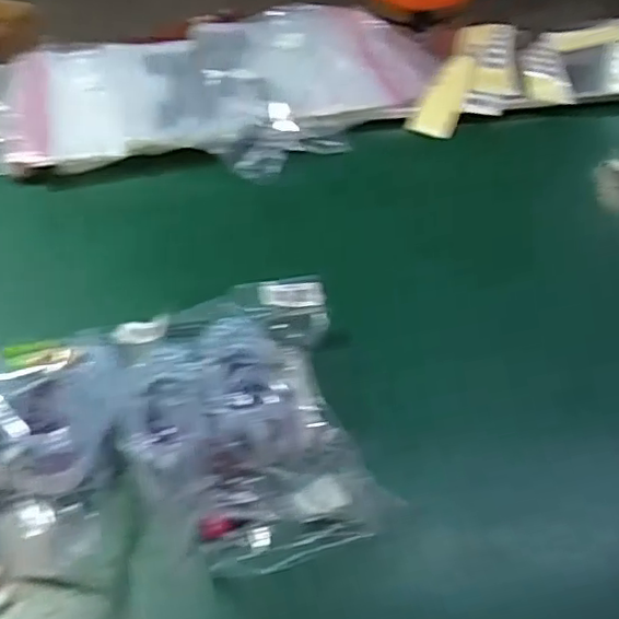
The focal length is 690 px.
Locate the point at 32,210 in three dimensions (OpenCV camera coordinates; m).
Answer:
(-0.368, -0.131, 0.916)

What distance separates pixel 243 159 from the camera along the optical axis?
87.0cm

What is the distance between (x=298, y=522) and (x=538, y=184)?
1.470 feet

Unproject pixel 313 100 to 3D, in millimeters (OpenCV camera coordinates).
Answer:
(5, -293, 964)

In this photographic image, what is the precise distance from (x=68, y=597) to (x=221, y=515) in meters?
0.13

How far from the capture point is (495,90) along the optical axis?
3.267 feet

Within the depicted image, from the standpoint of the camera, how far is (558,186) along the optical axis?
718mm

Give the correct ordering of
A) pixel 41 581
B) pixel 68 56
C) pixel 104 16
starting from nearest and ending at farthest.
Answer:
pixel 41 581 → pixel 68 56 → pixel 104 16

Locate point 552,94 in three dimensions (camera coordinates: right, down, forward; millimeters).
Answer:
(331, -292, 933)

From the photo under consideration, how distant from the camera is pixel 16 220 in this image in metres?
0.92

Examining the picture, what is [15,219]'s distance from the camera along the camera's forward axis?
91.7 centimetres

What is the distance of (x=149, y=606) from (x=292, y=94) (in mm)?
702

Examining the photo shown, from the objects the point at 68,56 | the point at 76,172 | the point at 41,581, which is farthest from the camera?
the point at 68,56

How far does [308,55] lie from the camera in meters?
1.01

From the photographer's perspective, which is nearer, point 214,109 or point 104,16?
point 214,109

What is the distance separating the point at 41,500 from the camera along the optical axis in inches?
21.46

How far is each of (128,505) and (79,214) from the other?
501mm

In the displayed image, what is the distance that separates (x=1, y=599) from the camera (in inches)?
20.40

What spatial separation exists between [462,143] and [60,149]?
0.52 metres

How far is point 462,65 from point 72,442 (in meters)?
0.69

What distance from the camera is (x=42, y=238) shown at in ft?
3.04

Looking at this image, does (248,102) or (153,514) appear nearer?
(153,514)

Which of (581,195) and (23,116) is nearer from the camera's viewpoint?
(581,195)
